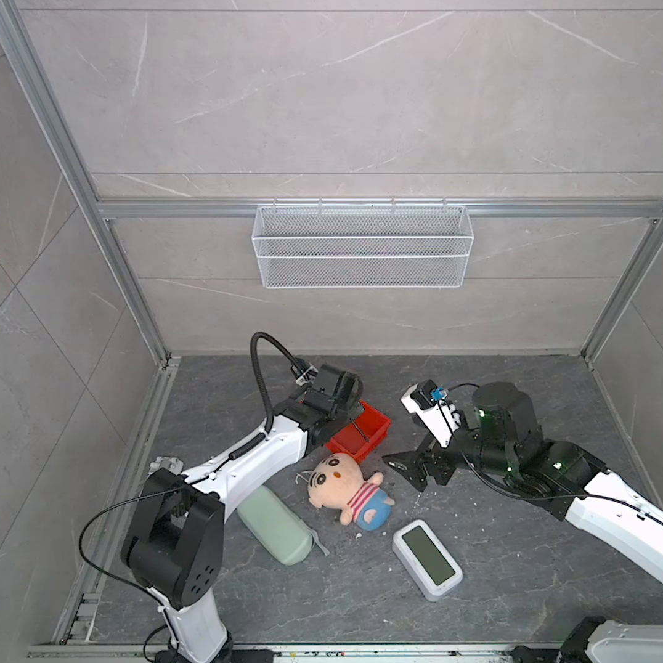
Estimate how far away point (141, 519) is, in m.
0.485
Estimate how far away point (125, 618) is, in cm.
81.4
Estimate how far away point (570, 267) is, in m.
1.067
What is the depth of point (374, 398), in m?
1.133
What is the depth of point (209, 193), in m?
0.929
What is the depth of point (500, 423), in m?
0.550
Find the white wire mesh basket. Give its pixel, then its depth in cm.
(416, 251), 90.4 cm
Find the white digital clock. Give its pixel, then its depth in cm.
(436, 572), 81.7 cm
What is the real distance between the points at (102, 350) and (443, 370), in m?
0.826
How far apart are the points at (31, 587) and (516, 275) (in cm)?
117.9
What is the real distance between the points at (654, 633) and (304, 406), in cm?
54.0
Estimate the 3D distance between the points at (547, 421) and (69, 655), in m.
1.089
